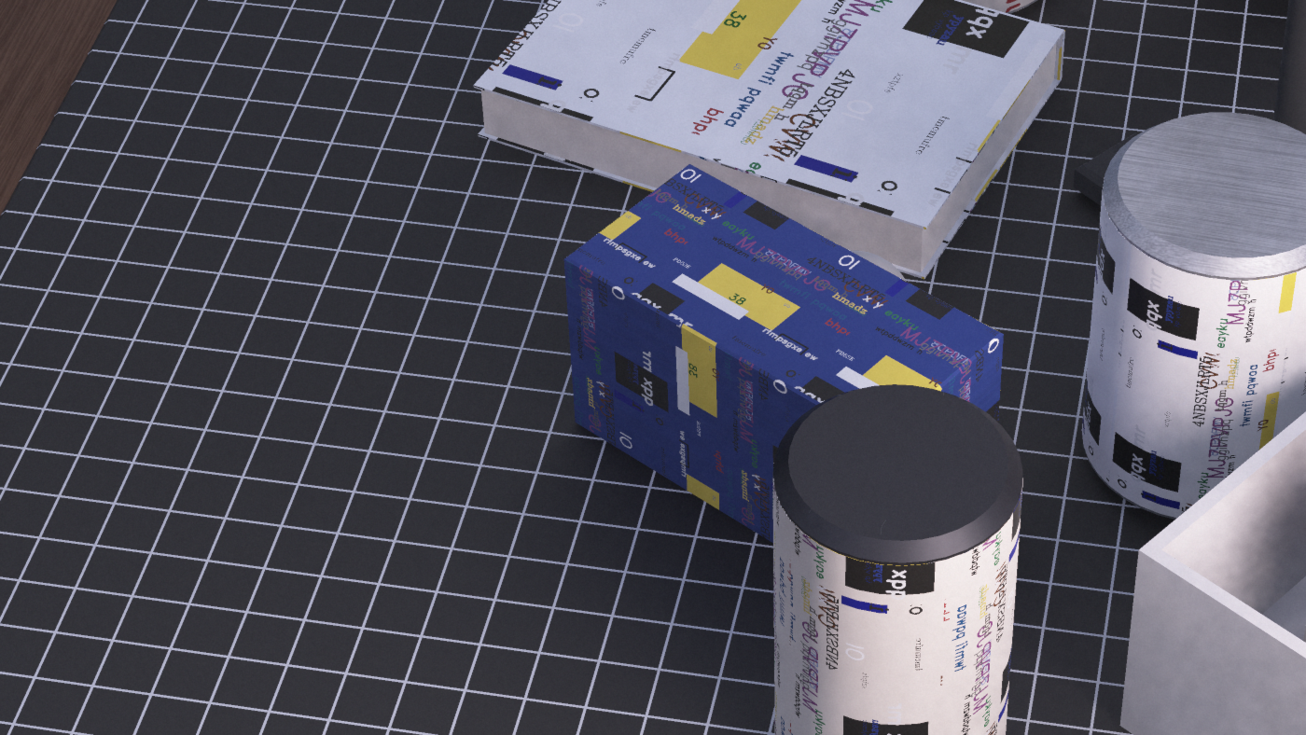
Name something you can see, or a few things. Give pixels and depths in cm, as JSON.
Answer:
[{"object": "can", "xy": [1196, 306], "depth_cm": 92.4}, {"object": "book", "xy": [785, 104], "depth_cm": 110.7}]

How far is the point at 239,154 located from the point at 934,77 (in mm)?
247

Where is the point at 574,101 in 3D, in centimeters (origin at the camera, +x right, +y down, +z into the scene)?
(-2.7, -9.3, 111.3)

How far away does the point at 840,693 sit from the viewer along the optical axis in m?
0.863

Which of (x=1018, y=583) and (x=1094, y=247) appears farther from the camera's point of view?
(x=1094, y=247)

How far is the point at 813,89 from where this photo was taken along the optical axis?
1113 mm

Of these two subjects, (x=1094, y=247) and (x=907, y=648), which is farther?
(x=1094, y=247)

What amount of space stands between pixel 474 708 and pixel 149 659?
101 millimetres

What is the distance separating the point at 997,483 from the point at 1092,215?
28.0 centimetres

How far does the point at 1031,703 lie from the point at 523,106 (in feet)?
0.999

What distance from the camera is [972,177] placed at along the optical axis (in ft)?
3.593

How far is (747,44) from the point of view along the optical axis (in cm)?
113.3

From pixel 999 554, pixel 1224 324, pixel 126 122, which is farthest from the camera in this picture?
pixel 126 122

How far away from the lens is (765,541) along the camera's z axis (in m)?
0.990

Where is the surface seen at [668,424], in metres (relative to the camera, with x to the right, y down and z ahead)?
(0.005, 0.018, 0.992)

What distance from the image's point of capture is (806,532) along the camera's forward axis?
2.723 feet

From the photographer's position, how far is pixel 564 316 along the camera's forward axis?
3.500 ft

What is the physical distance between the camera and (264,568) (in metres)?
0.988
